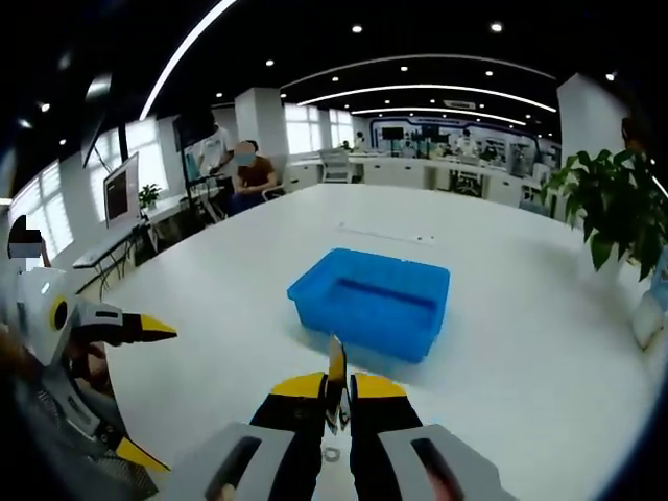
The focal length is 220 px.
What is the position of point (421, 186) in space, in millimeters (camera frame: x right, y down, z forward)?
(950, -884, 2242)

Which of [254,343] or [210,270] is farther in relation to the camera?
[210,270]

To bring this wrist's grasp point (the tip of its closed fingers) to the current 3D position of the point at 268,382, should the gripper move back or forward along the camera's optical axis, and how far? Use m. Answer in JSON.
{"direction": "forward", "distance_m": 0.073}

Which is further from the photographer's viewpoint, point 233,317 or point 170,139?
point 170,139

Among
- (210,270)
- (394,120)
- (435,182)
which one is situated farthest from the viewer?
(394,120)

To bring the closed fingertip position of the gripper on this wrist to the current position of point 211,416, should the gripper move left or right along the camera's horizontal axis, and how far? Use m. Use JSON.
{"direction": "left", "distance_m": 0.129}

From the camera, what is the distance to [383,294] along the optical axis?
0.302 m

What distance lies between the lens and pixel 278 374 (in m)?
0.208

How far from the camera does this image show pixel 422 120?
4.483 metres

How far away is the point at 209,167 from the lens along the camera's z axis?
82.02 inches

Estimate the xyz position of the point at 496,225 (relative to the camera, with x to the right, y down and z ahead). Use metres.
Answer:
(0.460, -0.112, 0.508)

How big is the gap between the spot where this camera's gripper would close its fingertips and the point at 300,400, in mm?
57

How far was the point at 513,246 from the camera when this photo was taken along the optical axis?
0.401 metres

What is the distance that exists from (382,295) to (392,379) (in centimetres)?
12.9

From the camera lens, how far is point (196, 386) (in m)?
0.185

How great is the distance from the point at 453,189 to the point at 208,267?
4.675 metres

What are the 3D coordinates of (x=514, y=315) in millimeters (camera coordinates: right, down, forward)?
(253, 72, 233)

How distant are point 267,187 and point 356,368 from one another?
2050mm

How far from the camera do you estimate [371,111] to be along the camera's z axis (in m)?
4.799

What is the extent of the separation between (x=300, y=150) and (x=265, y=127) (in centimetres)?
138.2

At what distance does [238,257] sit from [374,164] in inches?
94.29

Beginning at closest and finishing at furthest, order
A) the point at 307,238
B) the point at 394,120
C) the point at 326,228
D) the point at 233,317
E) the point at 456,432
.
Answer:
the point at 456,432 → the point at 233,317 → the point at 307,238 → the point at 326,228 → the point at 394,120

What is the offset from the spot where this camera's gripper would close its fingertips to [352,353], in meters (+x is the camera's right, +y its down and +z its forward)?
(0.013, 0.035, 0.102)

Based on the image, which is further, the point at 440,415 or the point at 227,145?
the point at 227,145

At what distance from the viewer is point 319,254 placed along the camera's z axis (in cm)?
43.2

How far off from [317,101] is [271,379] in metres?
6.063

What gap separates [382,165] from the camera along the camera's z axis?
2374 millimetres
